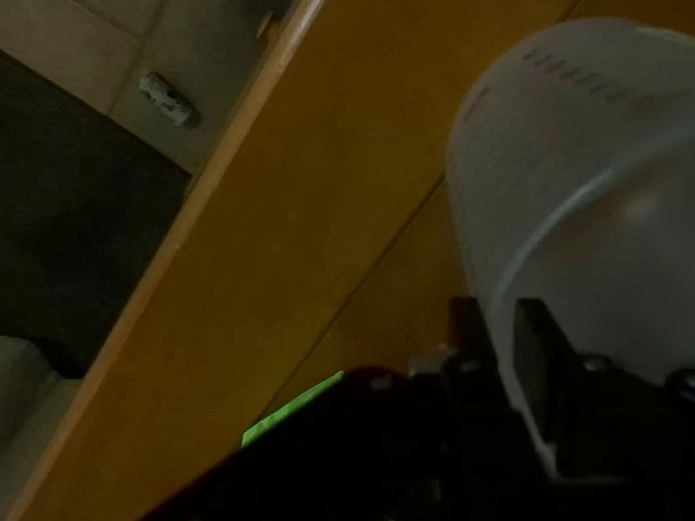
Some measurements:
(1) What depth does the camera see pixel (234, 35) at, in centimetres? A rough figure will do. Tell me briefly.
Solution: Somewhere near 108 centimeters.
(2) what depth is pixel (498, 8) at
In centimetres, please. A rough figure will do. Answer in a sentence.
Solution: It's 25 centimeters away.
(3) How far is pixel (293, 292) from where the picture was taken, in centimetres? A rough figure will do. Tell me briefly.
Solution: 32 centimeters or so.
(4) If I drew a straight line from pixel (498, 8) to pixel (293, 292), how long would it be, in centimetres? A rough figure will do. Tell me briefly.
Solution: 16 centimeters
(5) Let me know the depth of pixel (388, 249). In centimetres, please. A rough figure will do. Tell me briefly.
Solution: 30 centimeters from the camera.
